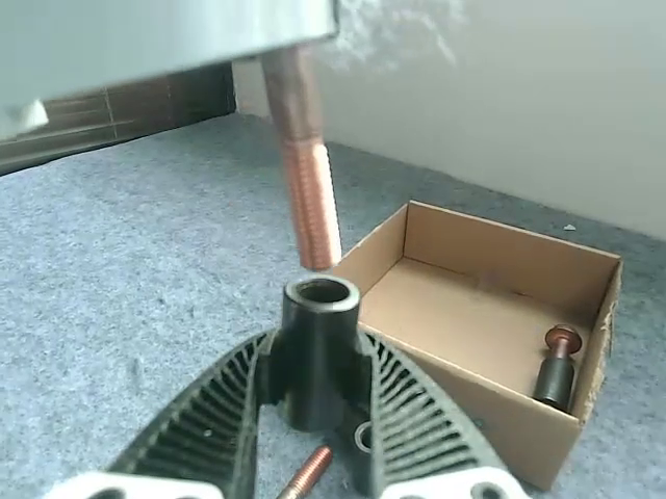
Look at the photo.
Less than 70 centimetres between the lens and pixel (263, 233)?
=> Yes
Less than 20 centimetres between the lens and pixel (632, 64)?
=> No
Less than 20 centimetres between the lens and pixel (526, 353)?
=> No
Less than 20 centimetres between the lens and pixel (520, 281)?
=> No
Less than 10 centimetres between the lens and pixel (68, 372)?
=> No
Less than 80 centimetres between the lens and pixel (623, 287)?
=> Yes
